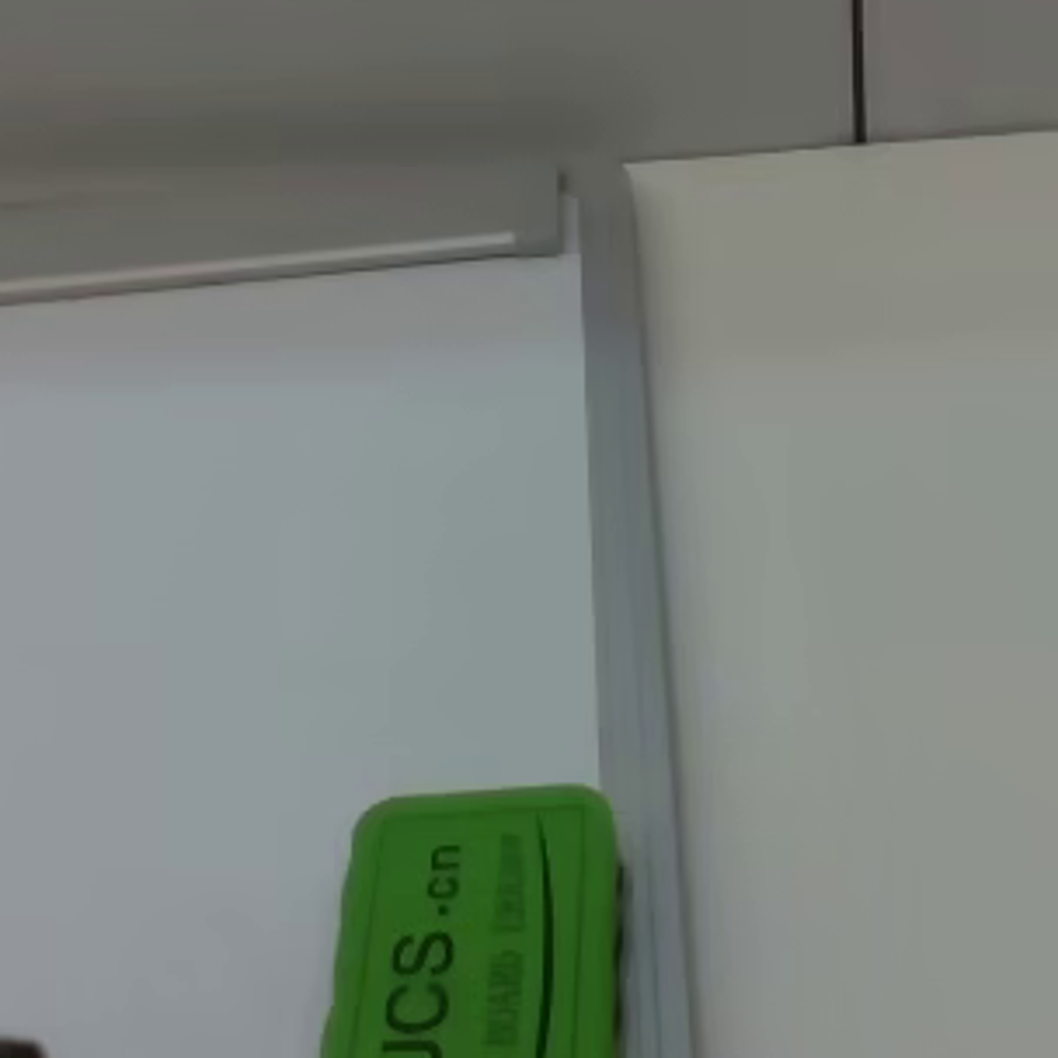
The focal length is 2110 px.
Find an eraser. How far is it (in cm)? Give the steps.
Pixel: (471, 1038)
Endpoints: (325, 1042), (617, 1048)
Apparent size = sqrt((617 - 325)**2 + (1048 - 1042)**2) = 292 px
Real size ~ 5.9 cm
Depth = focal length * real size / apparent size = 2110 * 5.9 / 292 = 42.6 cm
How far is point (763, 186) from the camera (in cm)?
66.1
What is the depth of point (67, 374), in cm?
60.7
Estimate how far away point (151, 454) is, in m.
0.581
